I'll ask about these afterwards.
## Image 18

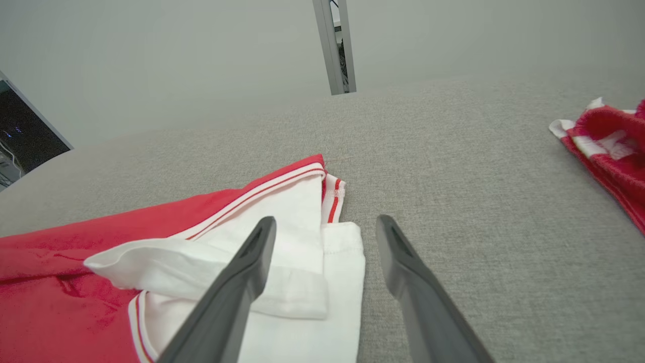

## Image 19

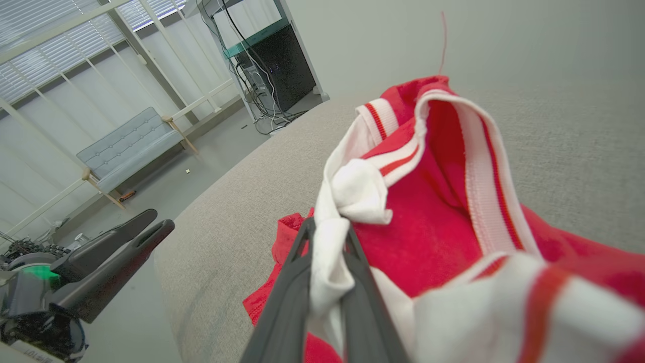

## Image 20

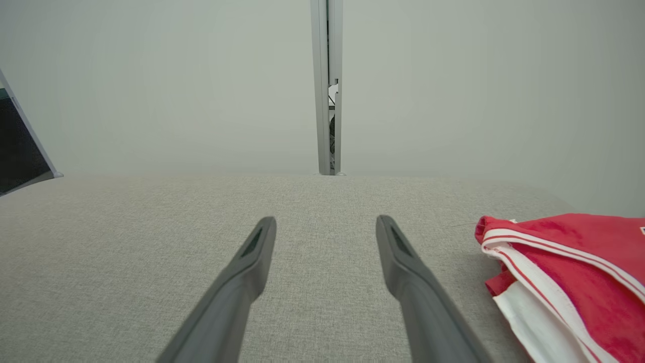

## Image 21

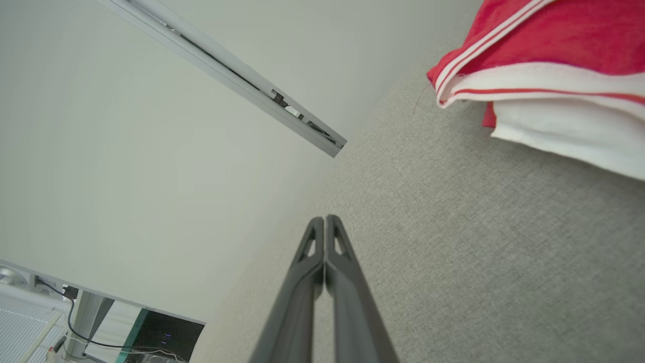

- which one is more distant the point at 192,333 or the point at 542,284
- The point at 192,333.
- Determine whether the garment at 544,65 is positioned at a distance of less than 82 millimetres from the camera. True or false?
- False.
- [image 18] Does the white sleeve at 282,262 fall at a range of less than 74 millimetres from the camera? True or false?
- False.
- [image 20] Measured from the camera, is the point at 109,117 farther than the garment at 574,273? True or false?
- True.
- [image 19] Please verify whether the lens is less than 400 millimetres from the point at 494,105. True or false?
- True.
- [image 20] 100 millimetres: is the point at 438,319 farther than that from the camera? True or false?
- False.
